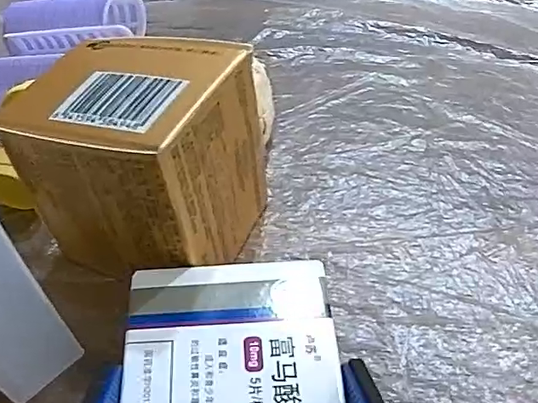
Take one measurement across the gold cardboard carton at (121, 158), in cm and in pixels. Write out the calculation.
Real size ~ 6.6 cm
Opposite edges: (20, 173), (264, 138)
Apparent size = sqrt((264 - 20)**2 + (173 - 138)**2) = 246 px
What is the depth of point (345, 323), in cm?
13.5
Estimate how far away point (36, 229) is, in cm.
17.4
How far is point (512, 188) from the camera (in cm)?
15.8
